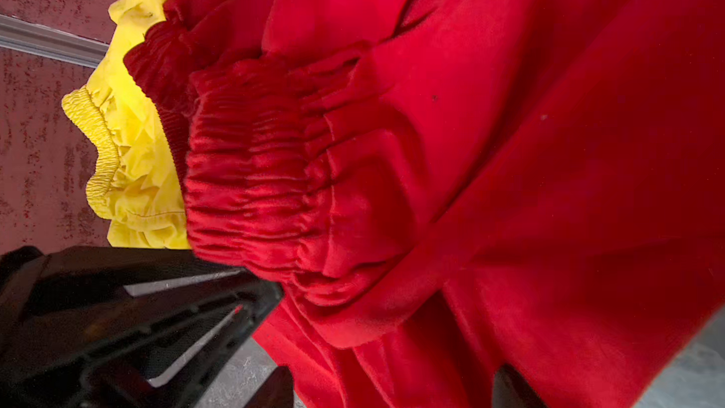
How far must the end effector move forward until its tips are level with the red fabric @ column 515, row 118 (centimetres)?
4.8 centimeters
Can you confirm the red fabric lies to the right of the end effector?
yes
